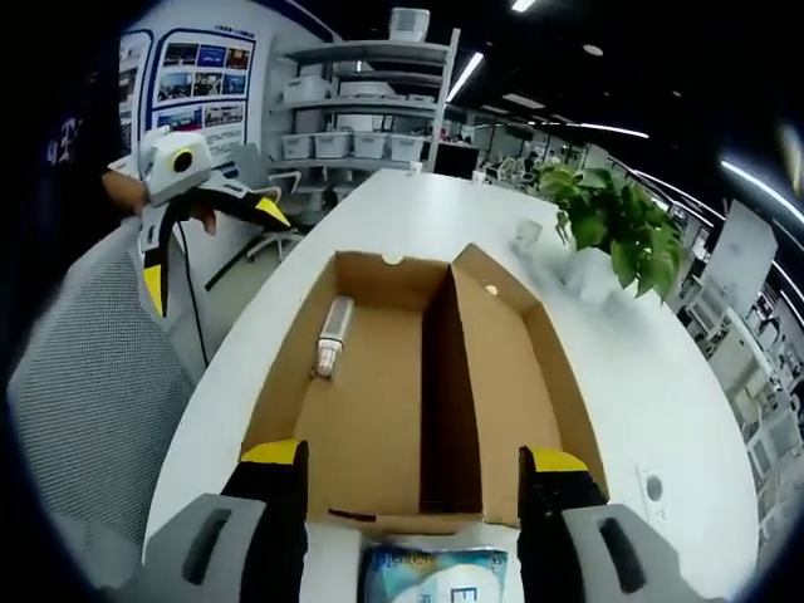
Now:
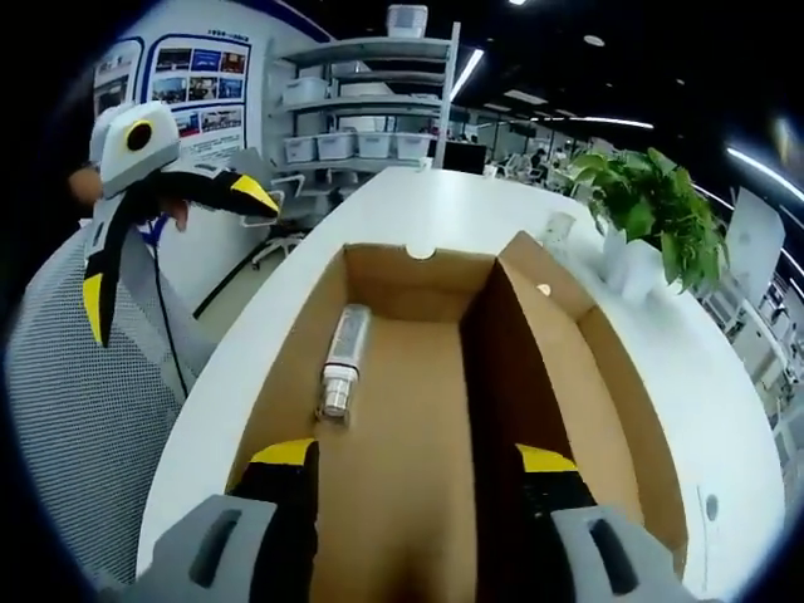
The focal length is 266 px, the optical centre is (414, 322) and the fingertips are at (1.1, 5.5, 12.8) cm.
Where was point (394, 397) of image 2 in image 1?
[368, 364]
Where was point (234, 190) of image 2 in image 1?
[257, 209]
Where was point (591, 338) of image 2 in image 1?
[532, 330]
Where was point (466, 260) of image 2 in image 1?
[427, 266]
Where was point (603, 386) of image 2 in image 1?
[537, 369]
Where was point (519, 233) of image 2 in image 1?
[469, 245]
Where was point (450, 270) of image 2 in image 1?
[415, 272]
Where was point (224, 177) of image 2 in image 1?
[249, 198]
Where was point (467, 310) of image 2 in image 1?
[429, 303]
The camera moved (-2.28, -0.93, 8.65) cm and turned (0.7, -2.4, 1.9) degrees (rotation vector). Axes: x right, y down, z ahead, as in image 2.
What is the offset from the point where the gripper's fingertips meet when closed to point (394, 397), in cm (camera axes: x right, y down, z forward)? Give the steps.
Match in image 1: (368, 364)
Lens distortion: small
With the camera's turn undone = (368, 364) rotated by (-0.7, 2.4, -1.9) degrees = (381, 368)
Disparity in y = 368 − 397 = -29 px
Pixels from centre = 368 − 322 = 46 px
Depth = (focal length × move down − pixels from centre × move ahead) / disparity = (266 × (-0.93) − 46 × 8.65) / (-29) = (-247.38 − 397.9) / (-29) = -645.28 / (-29) = 22.3 cm
Right of the camera = (x − centre x) × depth / focal length = (394 − 414) × 22.3 / 266 = -1.7 cm
Down from the camera = (y − centre y) × depth / focal length = (397 − 322) × 22.3 / 266 = 6.3 cm
Offset = (right, down, depth) − fingertips = (-1.7, 6.3, 22.3) − (1.1, 5.5, 12.8) = (-2.8, 0.8, 9.5) cm
Would closing now pinch that exact spot? no
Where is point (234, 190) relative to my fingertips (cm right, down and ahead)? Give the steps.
Match in image 1: (257, 209)
Lens distortion: too large to triangulate
Estimated depth ≈ 15.0 cm
Right of the camera ≈ -13.8 cm
Down from the camera ≈ -10.2 cm
Offset = (right, down, depth) − fingertips = (-13.8, -10.2, 15.0) − (1.1, 5.5, 12.8) = (-14.9, -15.7, 2.2) cm
Would closing now pinch that exact spot? no
